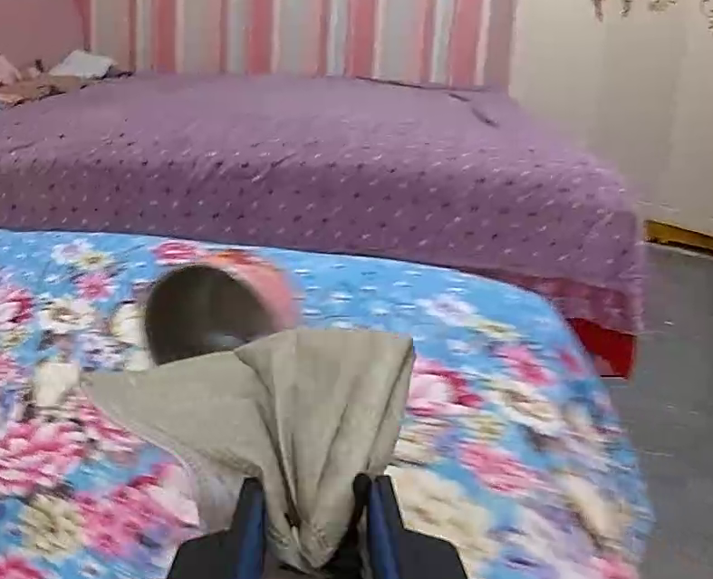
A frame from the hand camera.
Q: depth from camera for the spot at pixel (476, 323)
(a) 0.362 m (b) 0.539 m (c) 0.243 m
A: (a)
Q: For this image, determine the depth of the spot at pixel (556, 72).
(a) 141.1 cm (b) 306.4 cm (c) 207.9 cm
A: (c)
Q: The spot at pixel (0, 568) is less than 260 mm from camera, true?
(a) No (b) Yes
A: (b)
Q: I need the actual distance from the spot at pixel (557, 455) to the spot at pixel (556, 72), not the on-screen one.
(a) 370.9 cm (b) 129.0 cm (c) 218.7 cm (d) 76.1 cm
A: (c)
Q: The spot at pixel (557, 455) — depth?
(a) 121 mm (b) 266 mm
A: (b)
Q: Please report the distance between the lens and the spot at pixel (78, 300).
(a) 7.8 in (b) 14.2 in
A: (b)
